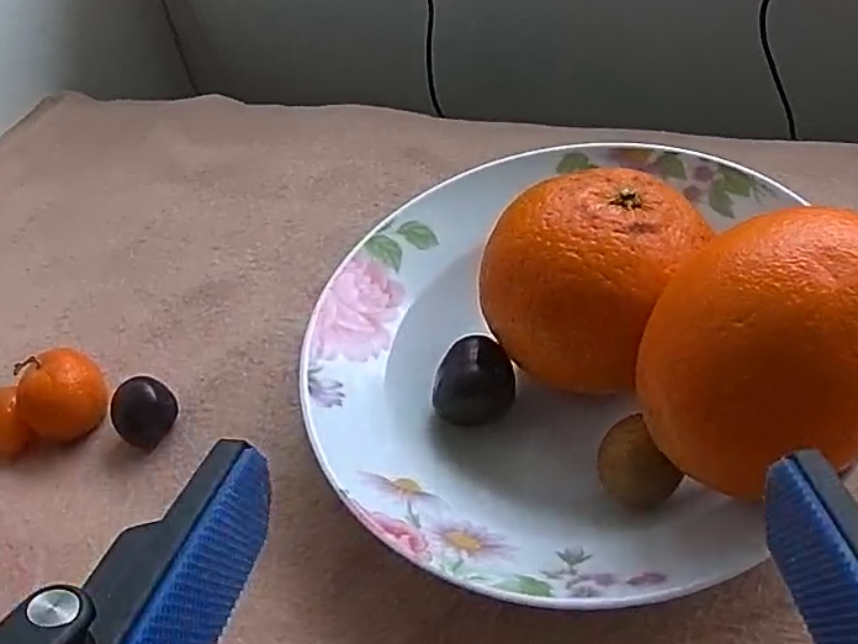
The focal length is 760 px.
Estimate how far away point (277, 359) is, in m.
0.27
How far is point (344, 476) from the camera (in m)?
0.20
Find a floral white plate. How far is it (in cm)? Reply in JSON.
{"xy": [372, 328], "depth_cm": 24.8}
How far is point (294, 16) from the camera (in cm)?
54.7
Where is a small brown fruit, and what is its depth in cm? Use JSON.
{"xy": [637, 460], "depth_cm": 19.7}
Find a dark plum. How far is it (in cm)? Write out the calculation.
Position in the image: (473, 380)
Edges: (473, 334), (473, 427)
Size in pixels = 427 - 334 = 93 px
Actual size: about 2.8 cm
Distance = focal length * actual size / size in pixels = 760 * 2.8 / 93 = 22.9 cm
